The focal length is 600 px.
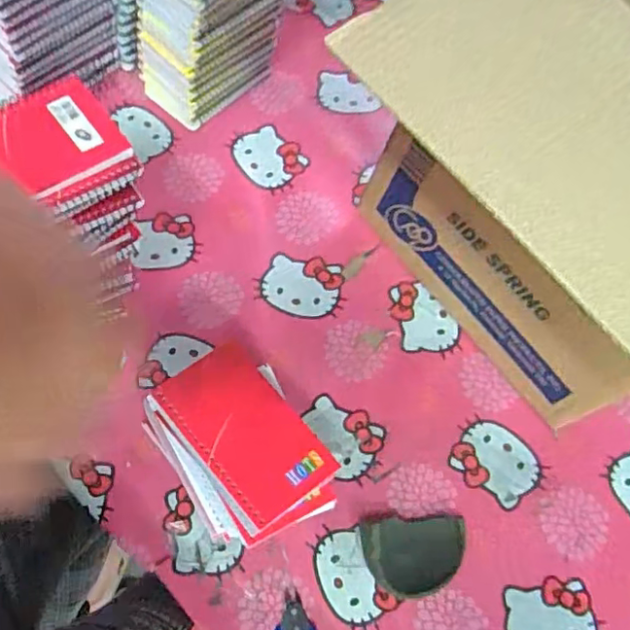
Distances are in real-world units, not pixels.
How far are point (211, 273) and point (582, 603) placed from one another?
0.46m

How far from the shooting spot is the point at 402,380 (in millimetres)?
615

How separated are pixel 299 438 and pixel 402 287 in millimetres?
272

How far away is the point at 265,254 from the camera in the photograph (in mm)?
654

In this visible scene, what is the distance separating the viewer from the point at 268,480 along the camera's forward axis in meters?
0.42

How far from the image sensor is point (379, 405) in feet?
1.95

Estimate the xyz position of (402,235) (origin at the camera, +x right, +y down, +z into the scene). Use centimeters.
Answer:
(7.9, -7.2, 66.5)

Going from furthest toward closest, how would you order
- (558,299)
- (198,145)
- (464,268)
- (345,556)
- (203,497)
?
(198,145), (464,268), (558,299), (345,556), (203,497)

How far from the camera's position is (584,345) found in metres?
0.56

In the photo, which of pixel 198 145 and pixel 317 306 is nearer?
pixel 317 306

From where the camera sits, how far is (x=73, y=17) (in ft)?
2.09

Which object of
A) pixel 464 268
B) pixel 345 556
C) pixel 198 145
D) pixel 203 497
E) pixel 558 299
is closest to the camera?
pixel 203 497

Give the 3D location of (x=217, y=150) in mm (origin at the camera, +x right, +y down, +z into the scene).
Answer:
(-116, -176, 704)

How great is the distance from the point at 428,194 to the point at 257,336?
8.00 inches

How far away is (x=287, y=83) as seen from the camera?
0.77 m

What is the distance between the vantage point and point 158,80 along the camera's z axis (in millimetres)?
694

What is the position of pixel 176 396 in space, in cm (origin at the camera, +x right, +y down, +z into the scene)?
(-10.5, 6.2, 43.6)

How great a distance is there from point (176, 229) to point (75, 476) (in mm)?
282

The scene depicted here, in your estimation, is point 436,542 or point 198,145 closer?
point 436,542

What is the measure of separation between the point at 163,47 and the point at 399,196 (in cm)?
29.1

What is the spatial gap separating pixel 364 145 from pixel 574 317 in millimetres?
319

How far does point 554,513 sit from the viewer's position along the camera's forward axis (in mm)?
586

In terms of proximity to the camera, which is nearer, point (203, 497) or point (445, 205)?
point (203, 497)
